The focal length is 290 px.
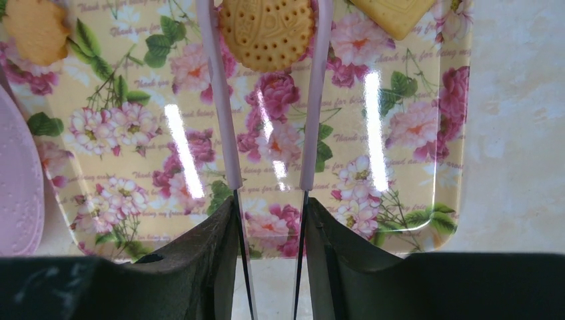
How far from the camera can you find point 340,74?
181 millimetres

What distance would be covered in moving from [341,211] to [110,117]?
7.24 inches

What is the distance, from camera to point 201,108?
199mm

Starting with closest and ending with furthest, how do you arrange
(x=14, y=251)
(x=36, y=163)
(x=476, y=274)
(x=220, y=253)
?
(x=476, y=274)
(x=220, y=253)
(x=36, y=163)
(x=14, y=251)

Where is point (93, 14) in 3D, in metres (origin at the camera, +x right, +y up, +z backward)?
(-0.126, 0.098, -0.189)

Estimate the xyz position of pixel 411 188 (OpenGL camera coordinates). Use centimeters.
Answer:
(8.9, -1.8, -20.0)

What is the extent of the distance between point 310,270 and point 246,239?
0.390 ft

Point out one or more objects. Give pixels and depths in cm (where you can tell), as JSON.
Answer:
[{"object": "round biscuit", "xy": [266, 23]}, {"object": "square biscuit", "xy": [396, 13], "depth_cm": 16.0}, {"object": "tray", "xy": [407, 201], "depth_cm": 20.3}]

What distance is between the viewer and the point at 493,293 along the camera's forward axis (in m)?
0.03

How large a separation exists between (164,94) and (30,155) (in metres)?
0.12

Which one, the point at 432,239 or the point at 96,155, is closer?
the point at 432,239

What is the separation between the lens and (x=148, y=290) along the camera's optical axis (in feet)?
0.15

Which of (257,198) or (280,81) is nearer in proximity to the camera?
(280,81)

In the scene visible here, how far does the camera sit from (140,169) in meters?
0.22

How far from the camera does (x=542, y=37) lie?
0.17 metres

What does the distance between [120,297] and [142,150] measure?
199mm

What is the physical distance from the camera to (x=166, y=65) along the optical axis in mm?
193

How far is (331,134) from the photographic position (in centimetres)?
19.4
